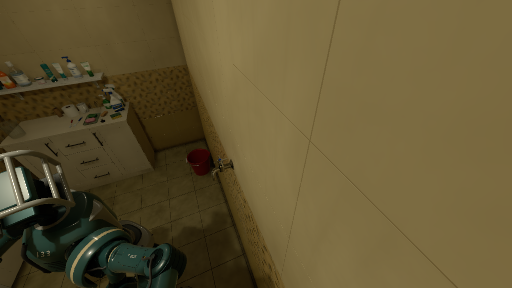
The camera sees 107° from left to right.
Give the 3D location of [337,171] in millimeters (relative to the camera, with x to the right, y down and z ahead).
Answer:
(92, 31, 215)

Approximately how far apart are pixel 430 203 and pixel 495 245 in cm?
3.2

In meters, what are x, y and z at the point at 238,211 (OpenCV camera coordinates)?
(-0.124, 0.480, 1.355)

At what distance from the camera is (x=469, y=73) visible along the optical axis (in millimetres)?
97

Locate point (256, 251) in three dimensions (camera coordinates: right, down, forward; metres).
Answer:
(0.003, 0.586, 1.038)

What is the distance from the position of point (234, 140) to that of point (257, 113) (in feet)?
1.165

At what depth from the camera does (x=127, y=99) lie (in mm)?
2290

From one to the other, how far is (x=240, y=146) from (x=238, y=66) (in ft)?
0.978

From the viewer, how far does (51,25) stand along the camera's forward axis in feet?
5.567

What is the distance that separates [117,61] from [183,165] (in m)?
1.406

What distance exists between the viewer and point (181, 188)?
2343 millimetres

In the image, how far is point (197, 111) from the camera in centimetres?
273.6

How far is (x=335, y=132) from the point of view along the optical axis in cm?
20.0

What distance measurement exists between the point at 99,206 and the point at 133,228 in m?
0.373

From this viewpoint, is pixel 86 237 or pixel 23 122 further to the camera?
pixel 23 122

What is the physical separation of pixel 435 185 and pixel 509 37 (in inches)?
3.36

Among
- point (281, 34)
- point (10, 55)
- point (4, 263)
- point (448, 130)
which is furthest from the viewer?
point (10, 55)

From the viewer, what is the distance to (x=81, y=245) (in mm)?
608

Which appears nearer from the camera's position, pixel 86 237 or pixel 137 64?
pixel 86 237

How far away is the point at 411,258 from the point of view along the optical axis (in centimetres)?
15.7

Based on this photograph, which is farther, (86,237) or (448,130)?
(86,237)

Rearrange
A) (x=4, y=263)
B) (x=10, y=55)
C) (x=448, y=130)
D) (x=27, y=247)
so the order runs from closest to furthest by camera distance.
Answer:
(x=448, y=130) → (x=27, y=247) → (x=4, y=263) → (x=10, y=55)

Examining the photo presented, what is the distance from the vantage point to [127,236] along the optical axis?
70.0 centimetres
